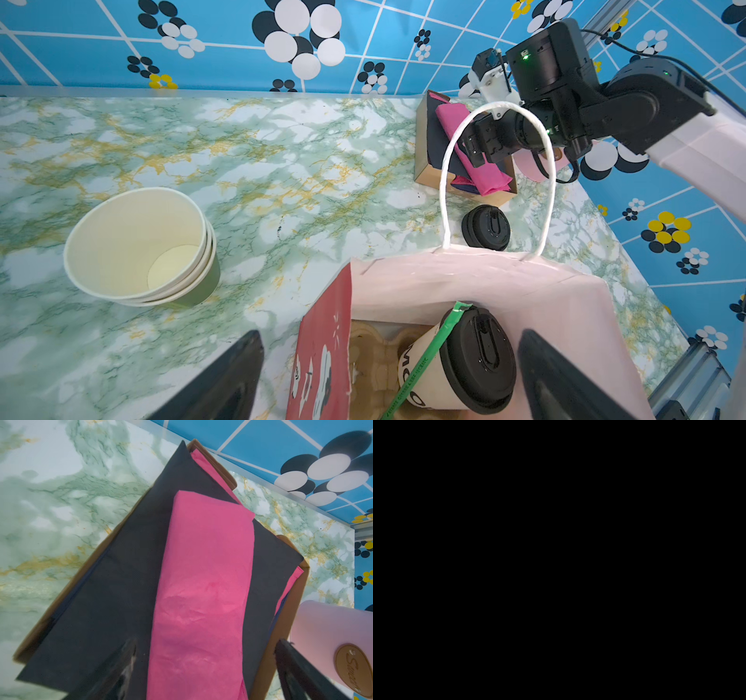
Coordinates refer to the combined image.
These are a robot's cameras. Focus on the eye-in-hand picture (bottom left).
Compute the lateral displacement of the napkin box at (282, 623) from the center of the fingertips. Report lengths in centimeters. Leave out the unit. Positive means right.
9.7
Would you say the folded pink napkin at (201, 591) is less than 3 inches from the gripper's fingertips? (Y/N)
Y
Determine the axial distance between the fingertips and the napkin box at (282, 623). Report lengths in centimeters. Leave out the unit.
7.8
